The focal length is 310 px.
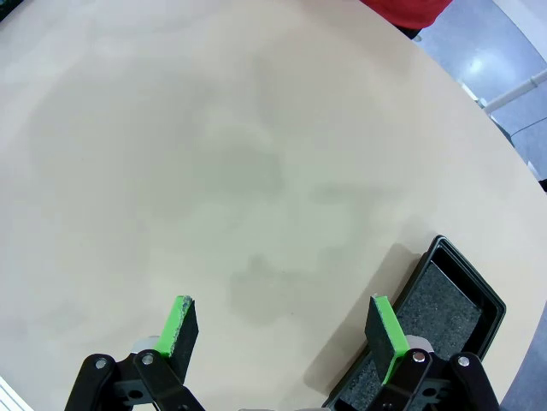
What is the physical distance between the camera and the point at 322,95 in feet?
0.94

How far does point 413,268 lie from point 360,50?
0.795 ft

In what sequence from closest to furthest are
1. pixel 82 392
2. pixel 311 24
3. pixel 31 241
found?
pixel 82 392
pixel 31 241
pixel 311 24

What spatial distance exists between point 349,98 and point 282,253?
17.1cm

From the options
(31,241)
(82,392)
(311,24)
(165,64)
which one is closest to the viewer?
(82,392)

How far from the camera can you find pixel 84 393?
0.07 meters

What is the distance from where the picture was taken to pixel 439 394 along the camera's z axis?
80 millimetres

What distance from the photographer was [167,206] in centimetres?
24.7

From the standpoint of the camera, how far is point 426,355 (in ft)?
0.27

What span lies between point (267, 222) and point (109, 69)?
22.0cm

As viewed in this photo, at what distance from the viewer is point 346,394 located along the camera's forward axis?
0.23 meters

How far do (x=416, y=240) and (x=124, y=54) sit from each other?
0.35 meters

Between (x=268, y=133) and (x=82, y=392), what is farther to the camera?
(x=268, y=133)

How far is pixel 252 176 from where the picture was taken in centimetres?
26.4

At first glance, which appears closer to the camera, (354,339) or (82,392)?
(82,392)

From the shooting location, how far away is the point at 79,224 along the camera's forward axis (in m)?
0.23

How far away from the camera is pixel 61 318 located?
215 millimetres

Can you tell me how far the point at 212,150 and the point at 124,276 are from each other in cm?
13.3

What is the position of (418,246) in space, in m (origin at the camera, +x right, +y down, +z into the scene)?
(0.143, 0.034, 0.283)

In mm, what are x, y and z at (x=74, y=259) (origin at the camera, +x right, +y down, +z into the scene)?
(-174, 41, 226)

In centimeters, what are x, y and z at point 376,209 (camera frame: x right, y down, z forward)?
(9.6, -0.2, 28.0)

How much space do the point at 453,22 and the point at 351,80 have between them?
1885mm

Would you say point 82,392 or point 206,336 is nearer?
point 82,392
